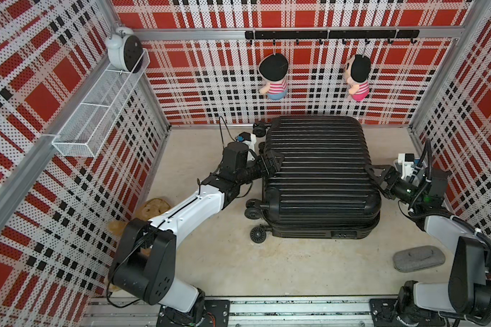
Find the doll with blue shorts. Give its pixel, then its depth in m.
(273, 67), 0.941 m
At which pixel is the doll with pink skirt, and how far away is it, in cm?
(358, 67), 97.5 cm
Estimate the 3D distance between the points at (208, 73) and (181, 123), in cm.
33.6
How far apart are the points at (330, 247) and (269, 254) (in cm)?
20.4
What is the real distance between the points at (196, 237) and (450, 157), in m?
1.007
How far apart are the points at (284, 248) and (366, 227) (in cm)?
27.5
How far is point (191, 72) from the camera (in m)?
1.062
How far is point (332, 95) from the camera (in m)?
1.182
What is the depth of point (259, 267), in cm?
84.1
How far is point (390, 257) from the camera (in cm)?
85.5
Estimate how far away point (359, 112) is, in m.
1.251
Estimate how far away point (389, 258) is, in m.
0.855
